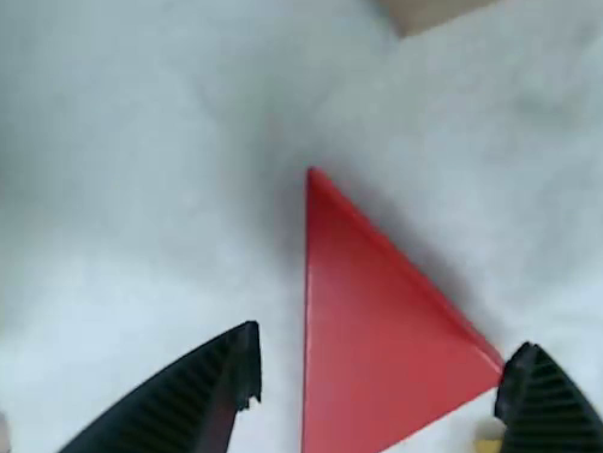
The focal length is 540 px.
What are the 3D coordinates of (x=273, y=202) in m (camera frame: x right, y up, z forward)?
(-0.007, 0.006, 0.130)

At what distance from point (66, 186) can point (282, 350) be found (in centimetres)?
7.0

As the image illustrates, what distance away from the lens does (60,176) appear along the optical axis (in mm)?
125

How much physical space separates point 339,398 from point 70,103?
9.5cm

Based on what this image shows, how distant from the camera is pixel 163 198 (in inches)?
5.07

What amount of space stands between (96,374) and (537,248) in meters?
0.122

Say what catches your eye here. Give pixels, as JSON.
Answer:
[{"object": "single red triangle", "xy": [370, 344]}]

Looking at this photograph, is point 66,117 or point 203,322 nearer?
point 66,117

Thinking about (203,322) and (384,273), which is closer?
(384,273)

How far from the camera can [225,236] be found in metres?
0.134

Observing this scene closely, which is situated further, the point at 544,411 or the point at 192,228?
the point at 192,228

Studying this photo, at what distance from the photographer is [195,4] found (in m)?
0.111

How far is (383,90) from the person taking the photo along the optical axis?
0.393 ft

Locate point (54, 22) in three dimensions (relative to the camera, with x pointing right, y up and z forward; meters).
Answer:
(-0.051, 0.042, 0.111)

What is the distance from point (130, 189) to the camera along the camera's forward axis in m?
0.128

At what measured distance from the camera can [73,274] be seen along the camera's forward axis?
0.451 ft

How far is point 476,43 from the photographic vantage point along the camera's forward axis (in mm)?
116

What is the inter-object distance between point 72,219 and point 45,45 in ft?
0.133
